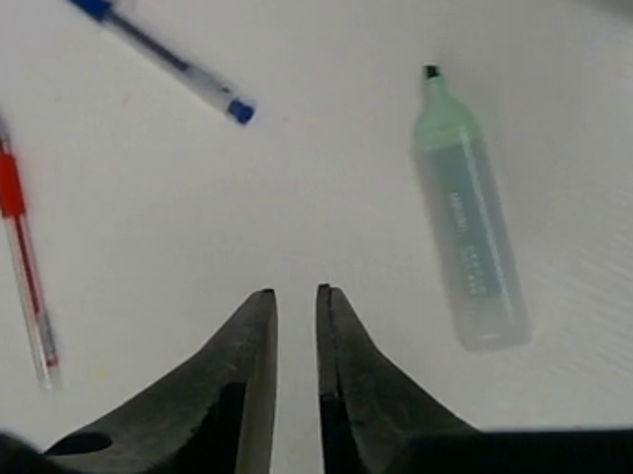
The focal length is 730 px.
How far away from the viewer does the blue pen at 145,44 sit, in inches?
12.1 inches
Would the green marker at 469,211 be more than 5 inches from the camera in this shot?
Yep
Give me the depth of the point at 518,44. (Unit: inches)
9.9 inches
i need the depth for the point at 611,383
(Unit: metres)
0.244 metres
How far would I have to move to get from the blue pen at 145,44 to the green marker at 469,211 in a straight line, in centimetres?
15.7 centimetres
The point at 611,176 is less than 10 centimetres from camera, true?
Nope
